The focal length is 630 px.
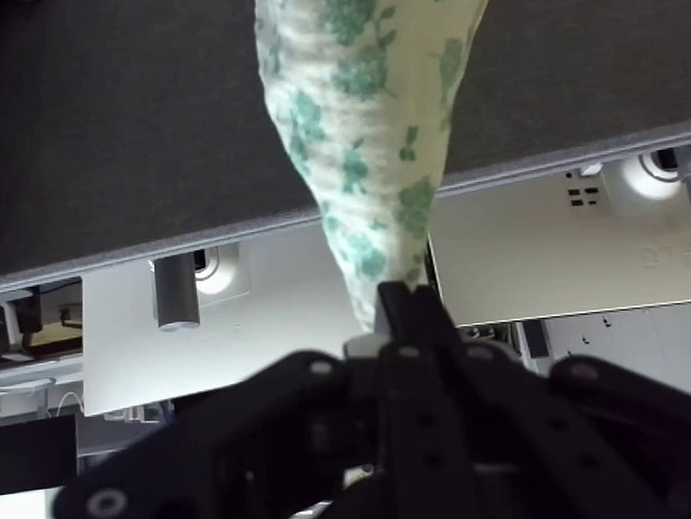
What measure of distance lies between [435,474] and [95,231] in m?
0.575

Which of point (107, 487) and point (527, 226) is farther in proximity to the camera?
point (527, 226)

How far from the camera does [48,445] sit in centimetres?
331.5

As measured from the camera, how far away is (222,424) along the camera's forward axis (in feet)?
0.332

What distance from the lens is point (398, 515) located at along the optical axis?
0.251ft

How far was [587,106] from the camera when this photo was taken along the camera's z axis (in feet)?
1.780

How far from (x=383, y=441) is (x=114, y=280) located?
985mm

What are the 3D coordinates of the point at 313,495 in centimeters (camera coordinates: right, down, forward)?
(-0.6, 4.5, 12.0)

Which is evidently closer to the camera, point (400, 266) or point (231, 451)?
point (231, 451)

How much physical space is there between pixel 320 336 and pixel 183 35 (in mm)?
418

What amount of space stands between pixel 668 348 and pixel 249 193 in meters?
2.438

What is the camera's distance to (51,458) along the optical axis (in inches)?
129.80

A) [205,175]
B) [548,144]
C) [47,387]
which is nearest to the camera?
[548,144]

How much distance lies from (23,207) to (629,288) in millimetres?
718

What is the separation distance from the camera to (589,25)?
1.838 ft

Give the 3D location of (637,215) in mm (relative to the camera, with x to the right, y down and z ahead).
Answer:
(376, -57, 854)

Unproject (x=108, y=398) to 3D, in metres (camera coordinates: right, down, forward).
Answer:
(-0.374, 0.219, 0.973)

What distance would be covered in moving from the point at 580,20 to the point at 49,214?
1.726 ft

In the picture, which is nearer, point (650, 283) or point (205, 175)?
point (205, 175)

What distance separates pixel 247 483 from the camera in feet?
0.338

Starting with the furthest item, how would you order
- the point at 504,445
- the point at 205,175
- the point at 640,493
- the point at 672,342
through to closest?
the point at 672,342 → the point at 205,175 → the point at 504,445 → the point at 640,493

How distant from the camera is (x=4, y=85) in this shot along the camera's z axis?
0.668 m

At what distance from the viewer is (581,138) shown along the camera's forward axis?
53.7 centimetres
